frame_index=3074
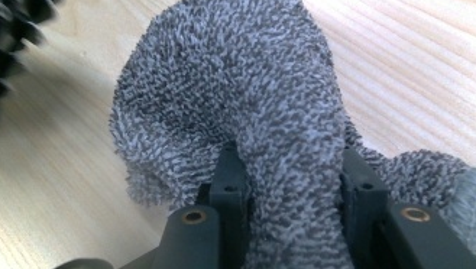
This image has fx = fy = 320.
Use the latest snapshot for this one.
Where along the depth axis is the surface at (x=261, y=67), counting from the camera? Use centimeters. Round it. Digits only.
9
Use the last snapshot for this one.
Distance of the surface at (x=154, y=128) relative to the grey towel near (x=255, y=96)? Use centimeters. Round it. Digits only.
3
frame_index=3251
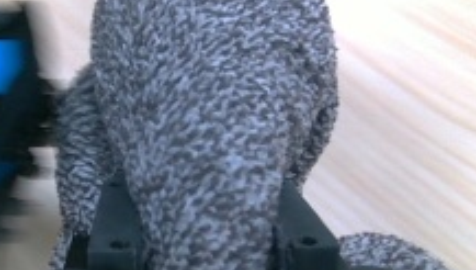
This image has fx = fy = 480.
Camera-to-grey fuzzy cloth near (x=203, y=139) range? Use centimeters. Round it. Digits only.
8
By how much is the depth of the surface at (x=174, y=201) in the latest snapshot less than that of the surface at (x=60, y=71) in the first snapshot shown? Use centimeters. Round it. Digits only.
8
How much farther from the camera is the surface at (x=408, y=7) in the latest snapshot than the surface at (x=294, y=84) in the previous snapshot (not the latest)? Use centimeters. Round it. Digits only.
16
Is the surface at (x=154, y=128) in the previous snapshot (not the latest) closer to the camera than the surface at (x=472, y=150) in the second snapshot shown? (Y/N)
Y
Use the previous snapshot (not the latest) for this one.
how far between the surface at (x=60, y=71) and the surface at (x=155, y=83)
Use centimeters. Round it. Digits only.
9
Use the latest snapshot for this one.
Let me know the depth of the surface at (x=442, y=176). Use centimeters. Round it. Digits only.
20
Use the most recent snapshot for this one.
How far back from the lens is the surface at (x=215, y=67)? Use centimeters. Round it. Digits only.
9
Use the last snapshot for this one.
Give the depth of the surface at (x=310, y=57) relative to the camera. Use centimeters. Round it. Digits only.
10
